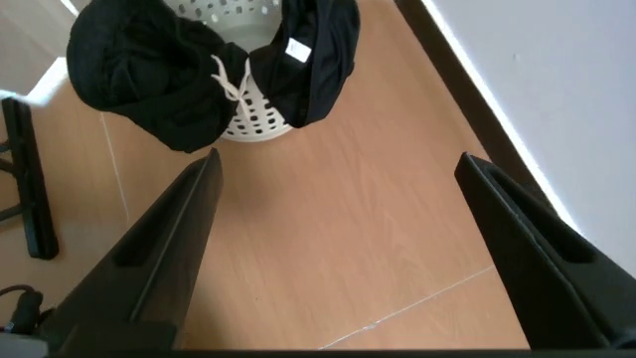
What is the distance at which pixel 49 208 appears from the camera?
701 millimetres

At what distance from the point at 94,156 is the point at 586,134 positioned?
98.6 cm

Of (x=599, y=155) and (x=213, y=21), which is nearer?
(x=599, y=155)

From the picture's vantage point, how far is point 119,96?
43.2cm

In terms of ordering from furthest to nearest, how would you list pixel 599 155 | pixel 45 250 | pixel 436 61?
pixel 436 61 → pixel 45 250 → pixel 599 155

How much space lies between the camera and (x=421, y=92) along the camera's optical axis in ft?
2.647

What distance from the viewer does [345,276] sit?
26.76 inches

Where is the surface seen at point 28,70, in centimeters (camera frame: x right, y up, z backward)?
(-67.0, 25.7, -73.3)

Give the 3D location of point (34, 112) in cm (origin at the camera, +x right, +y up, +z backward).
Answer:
(-68.8, 16.5, -76.9)

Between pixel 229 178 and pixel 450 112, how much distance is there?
1.831 feet

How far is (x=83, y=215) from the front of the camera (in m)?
0.701

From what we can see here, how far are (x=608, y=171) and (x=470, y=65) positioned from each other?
0.339 metres

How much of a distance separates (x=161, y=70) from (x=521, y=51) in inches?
23.86

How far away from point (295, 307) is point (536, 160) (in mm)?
571

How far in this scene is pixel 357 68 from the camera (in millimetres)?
816

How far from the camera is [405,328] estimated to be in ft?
2.147

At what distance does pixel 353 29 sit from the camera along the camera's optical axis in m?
0.450

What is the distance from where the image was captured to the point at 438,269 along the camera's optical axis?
690 millimetres

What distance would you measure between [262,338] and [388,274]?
28.7 cm

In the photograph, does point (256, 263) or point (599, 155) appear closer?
point (599, 155)

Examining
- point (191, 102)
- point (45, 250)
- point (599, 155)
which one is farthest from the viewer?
point (45, 250)

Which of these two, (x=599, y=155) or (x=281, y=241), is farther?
(x=281, y=241)

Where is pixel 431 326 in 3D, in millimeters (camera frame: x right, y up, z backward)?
(236, -300, -658)
